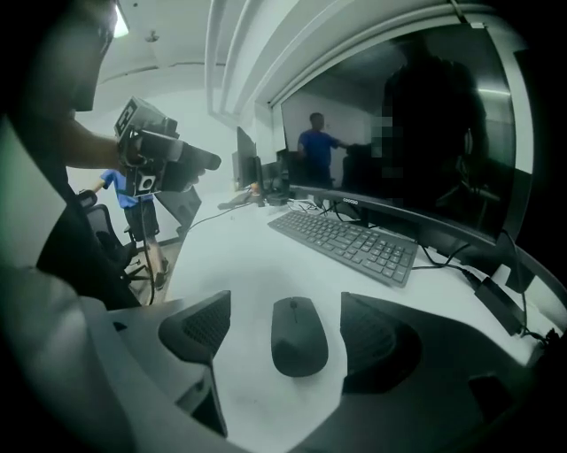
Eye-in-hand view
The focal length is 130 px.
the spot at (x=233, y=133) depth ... 1887 mm
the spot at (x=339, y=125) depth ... 266 mm
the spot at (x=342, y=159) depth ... 299 mm
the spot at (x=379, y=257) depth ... 219 mm
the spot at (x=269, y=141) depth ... 1436 mm
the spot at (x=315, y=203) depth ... 622 mm
